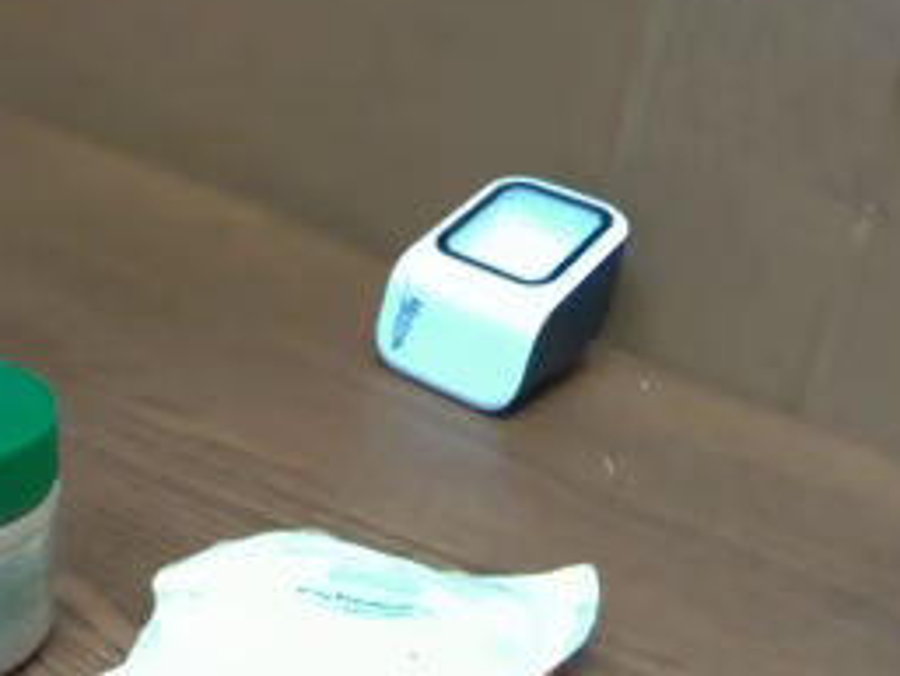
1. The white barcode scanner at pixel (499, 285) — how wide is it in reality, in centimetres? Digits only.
11
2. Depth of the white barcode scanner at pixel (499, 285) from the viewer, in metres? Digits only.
0.57
